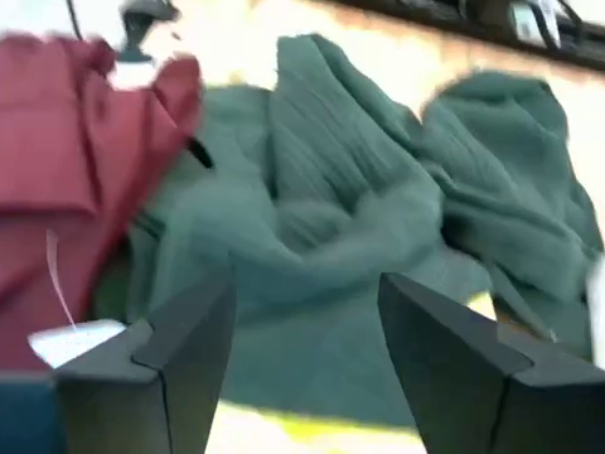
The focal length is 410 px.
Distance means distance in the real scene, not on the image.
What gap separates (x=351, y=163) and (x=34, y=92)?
145mm

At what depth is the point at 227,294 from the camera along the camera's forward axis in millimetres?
94

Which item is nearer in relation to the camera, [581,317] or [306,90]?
[306,90]

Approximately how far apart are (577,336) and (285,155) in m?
0.276

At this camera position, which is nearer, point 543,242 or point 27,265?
point 27,265

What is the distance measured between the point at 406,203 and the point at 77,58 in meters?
0.155

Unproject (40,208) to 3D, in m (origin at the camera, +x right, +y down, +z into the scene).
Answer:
(-0.085, -0.006, 0.126)

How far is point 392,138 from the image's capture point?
242 millimetres

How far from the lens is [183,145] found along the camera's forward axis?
155 mm

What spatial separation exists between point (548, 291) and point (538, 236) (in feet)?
0.173

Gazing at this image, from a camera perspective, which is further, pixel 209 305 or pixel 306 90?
pixel 306 90

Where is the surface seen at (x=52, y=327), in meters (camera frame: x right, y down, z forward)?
(-0.081, 0.032, 0.125)

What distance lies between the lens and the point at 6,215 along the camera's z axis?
125 mm

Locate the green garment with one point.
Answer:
[371, 216]

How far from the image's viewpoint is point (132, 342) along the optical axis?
64 millimetres

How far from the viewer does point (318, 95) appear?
23.1 cm

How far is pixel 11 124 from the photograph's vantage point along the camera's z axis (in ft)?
0.448

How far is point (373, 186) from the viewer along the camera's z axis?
212 mm
